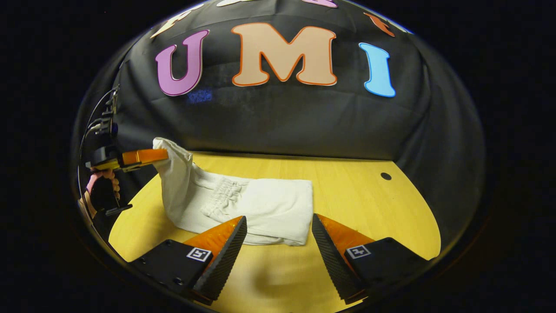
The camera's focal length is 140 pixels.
Question: How far away does the surface at column 302, row 129 sit from the point where this was shot? Answer in a sentence.
Answer: It's 53.5 centimetres away.

Question: the depth at the surface at column 303, row 74? Tell me briefly.
Answer: Approximately 39.6 centimetres.

Question: Estimate the distance between the camera and the surface at column 266, row 223. Tell me briefly.
Answer: Somewhere near 29.3 centimetres.

Question: i need the depth for the surface at column 177, row 234
Tell me briefly.
Answer: Approximately 26.0 centimetres.

